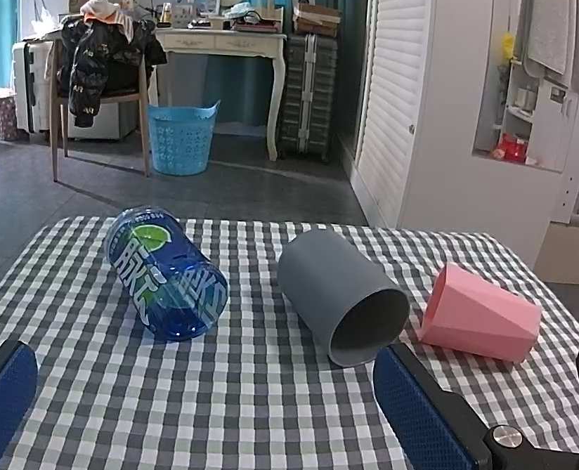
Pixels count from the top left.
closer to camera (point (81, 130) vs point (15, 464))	Point (15, 464)
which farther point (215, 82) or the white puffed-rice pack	Not in frame
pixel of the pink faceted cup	(480, 314)
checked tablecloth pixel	(206, 447)
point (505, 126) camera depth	1.25 m
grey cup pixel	(343, 298)
